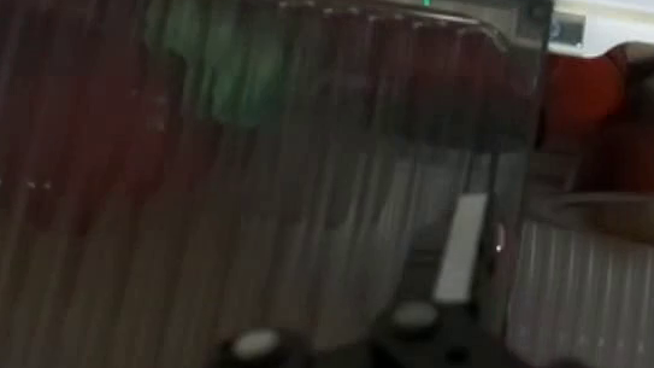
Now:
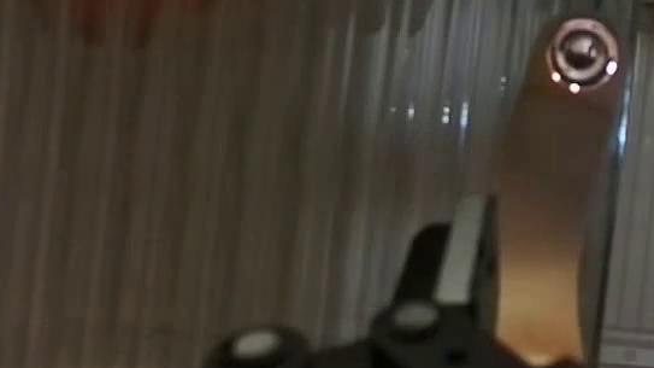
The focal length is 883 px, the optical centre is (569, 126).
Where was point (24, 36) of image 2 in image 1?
out of view
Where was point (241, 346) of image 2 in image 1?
on the gripper
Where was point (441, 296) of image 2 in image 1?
on the gripper
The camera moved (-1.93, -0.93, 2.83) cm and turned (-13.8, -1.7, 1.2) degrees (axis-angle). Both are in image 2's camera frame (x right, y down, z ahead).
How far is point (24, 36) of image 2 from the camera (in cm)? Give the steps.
Match in image 1: out of view, so can't triangulate
Depth ~ 19.3 cm
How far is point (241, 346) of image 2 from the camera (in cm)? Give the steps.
Match in image 1: it moves with the camera, so can't triangulate
Depth ~ 10.5 cm
